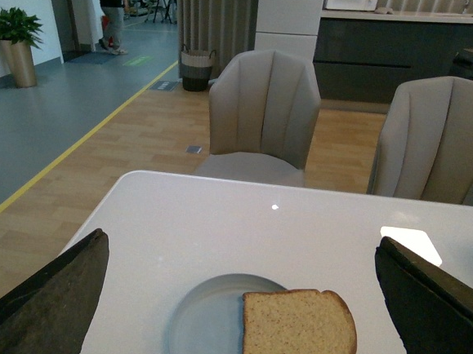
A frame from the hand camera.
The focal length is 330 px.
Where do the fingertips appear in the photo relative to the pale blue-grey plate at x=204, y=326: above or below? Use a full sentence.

The fingertips appear above the pale blue-grey plate at x=204, y=326 in the photo.

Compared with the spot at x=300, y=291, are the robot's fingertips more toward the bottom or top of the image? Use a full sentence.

The robot's fingertips are closer to the top edge than the spot at x=300, y=291.

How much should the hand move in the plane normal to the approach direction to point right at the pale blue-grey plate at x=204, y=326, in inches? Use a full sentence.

The alignment correction needed for the pale blue-grey plate at x=204, y=326 in gripper coordinates is 0.7 in left and 13.3 in down.

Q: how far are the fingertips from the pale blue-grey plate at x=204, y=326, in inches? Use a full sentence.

Distance from the claw tips to the pale blue-grey plate at x=204, y=326 is estimated at 15.6 in.

